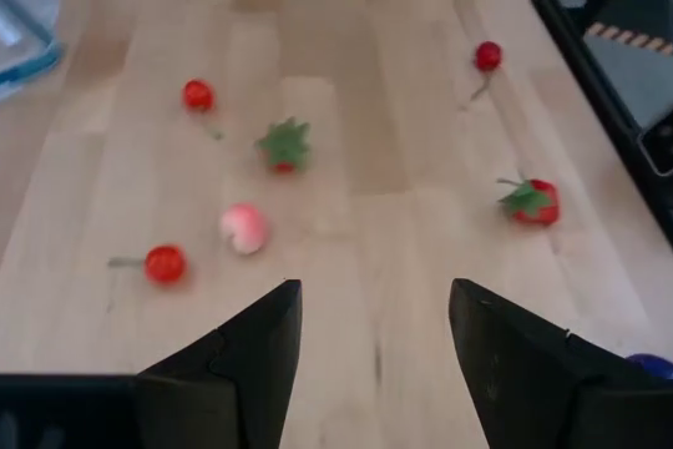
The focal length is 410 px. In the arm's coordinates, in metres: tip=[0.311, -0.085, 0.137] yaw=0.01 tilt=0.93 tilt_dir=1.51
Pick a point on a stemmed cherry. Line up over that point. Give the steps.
Stemmed cherry: at (165, 263)
Spot straight below the gripper: (326, 400)
Error right in the image ≈ -0.100 m
Error up in the image ≈ 0.074 m
Image right, in the arm's axes = (cos(yaw), sin(yaw)) = (cos(0.01), sin(0.01)) = (1.000, 0.010)
Image up, in the arm's axes = (-sin(yaw), cos(yaw)) = (-0.010, 1.000)
Move = error right × image right + error up × image up = -0.100 × (1.000, 0.010) + 0.074 × (-0.010, 1.000) = (-0.101, 0.073) m
Target = tip + move = (0.311, -0.085) + (-0.101, 0.073) = (0.210, -0.012) m
Length of the move = √((-0.101)² + 0.073²) = 0.125 m
Already lined up (within 0.02 m)? 0.125 ≥ 0.02, so no
